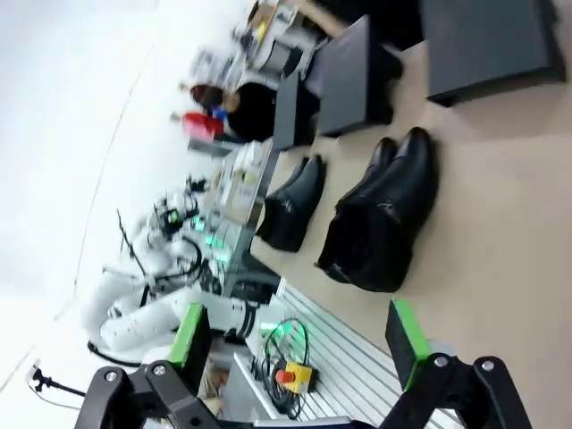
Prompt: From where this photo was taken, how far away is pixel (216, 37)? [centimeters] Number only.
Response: 488.1

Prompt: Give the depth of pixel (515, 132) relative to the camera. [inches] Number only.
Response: 13.2

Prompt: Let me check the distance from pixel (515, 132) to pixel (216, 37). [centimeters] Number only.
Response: 568.5

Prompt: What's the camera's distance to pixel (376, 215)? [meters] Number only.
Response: 0.445

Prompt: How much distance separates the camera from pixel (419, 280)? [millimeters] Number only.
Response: 436

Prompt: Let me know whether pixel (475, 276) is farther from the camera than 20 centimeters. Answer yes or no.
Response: Yes.

